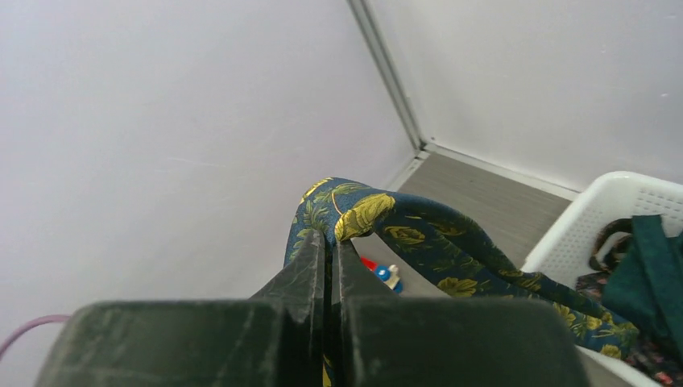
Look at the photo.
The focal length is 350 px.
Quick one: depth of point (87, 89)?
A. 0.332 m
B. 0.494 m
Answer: B. 0.494 m
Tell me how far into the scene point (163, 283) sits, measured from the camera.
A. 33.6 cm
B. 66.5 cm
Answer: B. 66.5 cm
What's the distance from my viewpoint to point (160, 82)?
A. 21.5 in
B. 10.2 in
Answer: A. 21.5 in
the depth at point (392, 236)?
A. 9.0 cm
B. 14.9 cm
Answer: B. 14.9 cm
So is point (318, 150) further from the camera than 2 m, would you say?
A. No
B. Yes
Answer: A. No
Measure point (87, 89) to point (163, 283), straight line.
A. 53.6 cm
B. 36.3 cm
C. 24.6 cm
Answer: B. 36.3 cm
